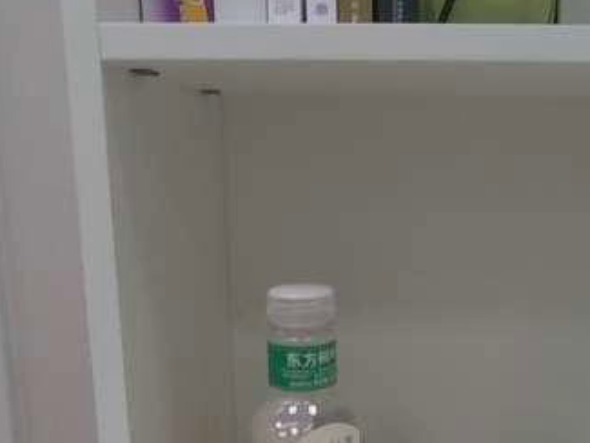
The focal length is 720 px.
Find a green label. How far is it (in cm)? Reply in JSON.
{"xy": [298, 367], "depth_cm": 40.9}
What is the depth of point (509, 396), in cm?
64.2
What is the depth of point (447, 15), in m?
0.461
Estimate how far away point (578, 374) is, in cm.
63.7
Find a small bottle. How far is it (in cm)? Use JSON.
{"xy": [307, 434], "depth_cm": 40.6}
